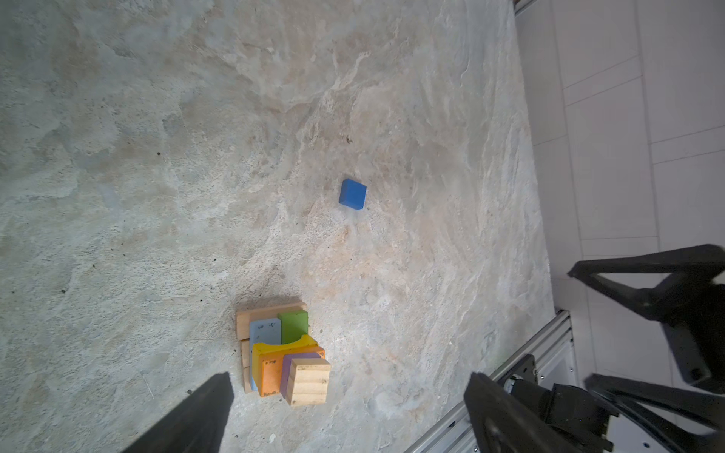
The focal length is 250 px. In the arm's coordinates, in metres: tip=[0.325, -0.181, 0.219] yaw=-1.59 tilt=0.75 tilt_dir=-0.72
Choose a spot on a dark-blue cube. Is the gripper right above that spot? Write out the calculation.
Dark-blue cube: at (352, 193)
Spot straight below the gripper: (247, 309)
Gap right in the image ≈ 0.122 m
Gap up in the image ≈ 0.128 m
Image right, in the arm's axes = (cos(yaw), sin(yaw)) = (cos(-1.59), sin(-1.59)) = (-0.019, -1.000)
Image up, in the arm's axes = (-sin(yaw), cos(yaw)) = (1.000, -0.019)
Move = gap right × image right + gap up × image up = 0.122 × (-0.019, -1.000) + 0.128 × (1.000, -0.019) = (0.126, -0.124) m
Target = tip + move = (0.325, -0.181) + (0.126, -0.124) = (0.451, -0.305) m
Distance to move = √(0.126² + (-0.124)²) = 0.177 m
Lined up (within 0.02 m)? 0.177 ≥ 0.02, so no
